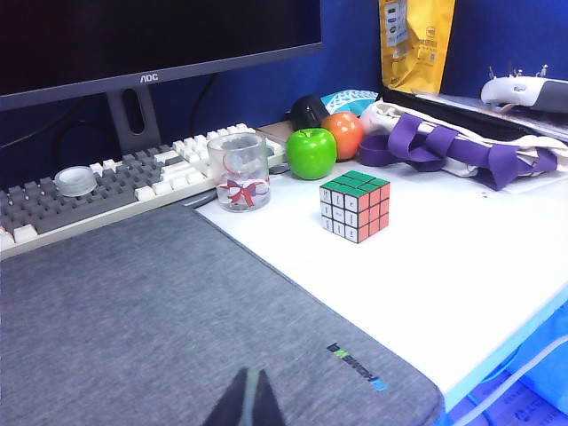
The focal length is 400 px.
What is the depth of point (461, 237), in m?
0.443
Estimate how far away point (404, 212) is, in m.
0.503
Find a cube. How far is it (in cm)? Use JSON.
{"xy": [353, 200], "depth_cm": 42.9}
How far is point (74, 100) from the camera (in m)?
0.603
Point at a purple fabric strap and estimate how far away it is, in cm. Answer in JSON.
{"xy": [421, 151], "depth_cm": 57.6}
